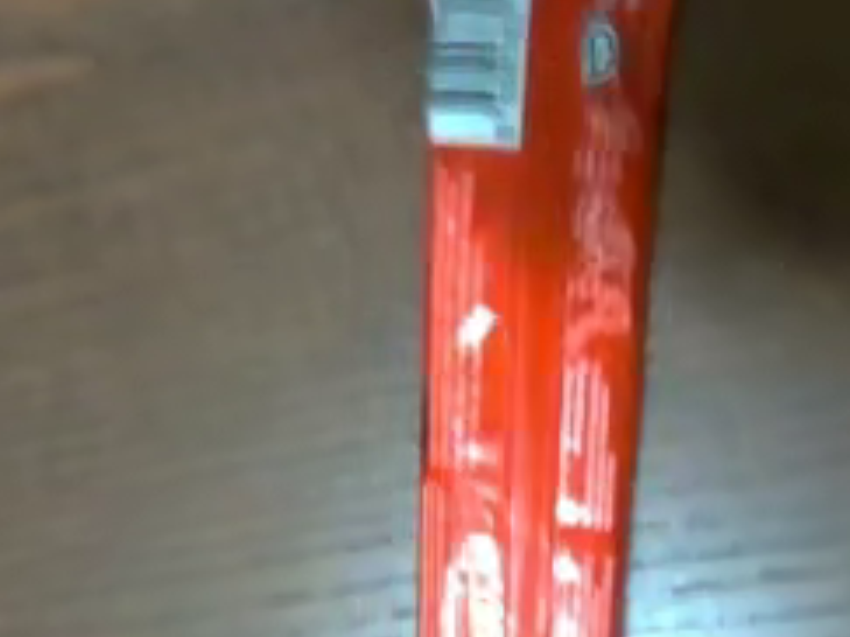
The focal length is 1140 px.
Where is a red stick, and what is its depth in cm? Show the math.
Pixel: (533, 341)
Edges: (426, 373), (643, 374)
Apparent size = sqrt((643 - 426)^2 + (374 - 373)^2) = 217 px
Real size ≈ 3.0 cm
Depth = focal length * real size / apparent size = 1140 * 3.0 / 217 = 15.8 cm
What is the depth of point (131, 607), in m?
0.181
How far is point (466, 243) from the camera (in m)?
0.153
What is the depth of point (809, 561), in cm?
16.0
